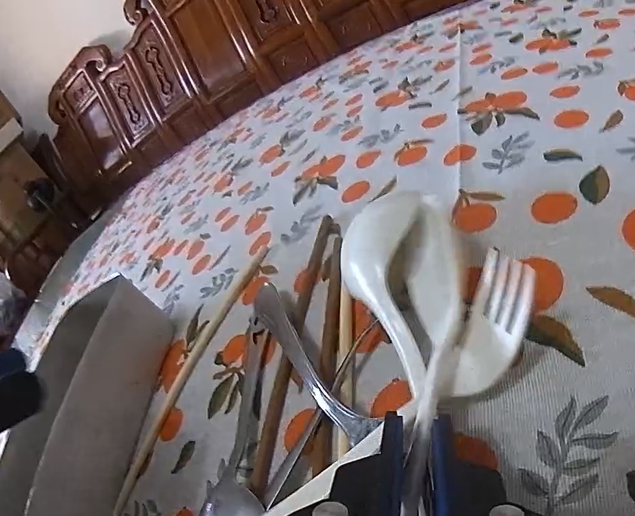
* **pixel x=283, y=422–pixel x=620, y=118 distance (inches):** 9
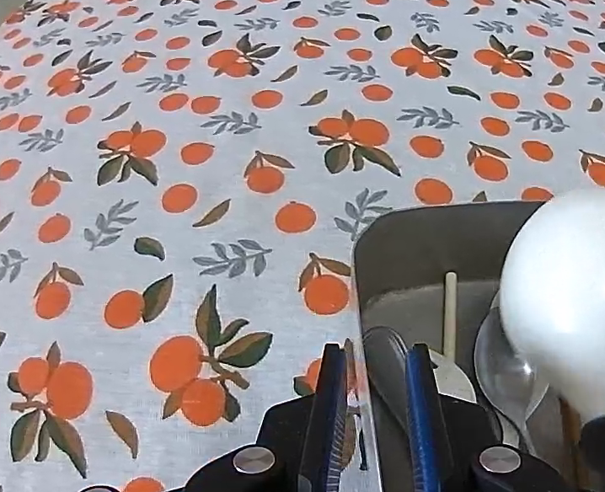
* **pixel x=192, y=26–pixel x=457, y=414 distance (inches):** 16
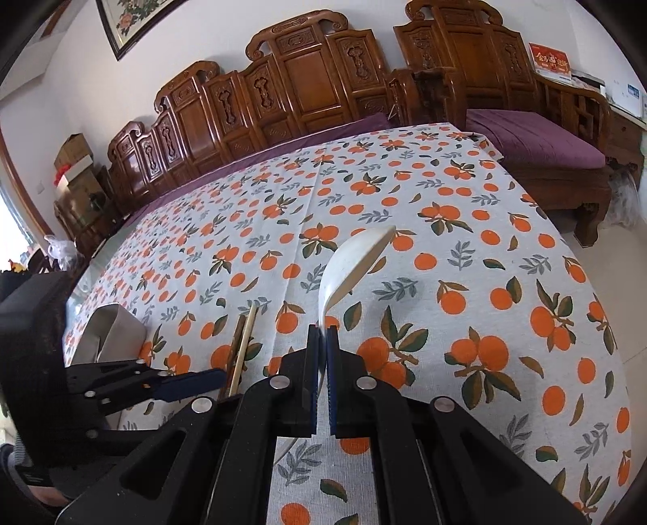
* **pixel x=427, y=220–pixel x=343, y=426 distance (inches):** 9
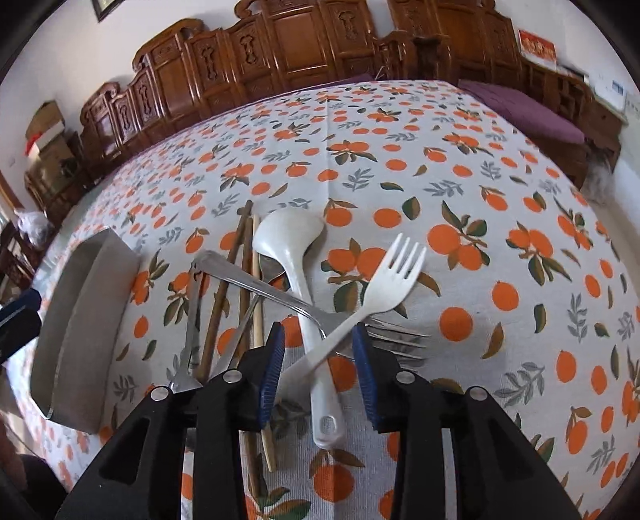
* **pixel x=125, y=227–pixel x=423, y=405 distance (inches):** 16
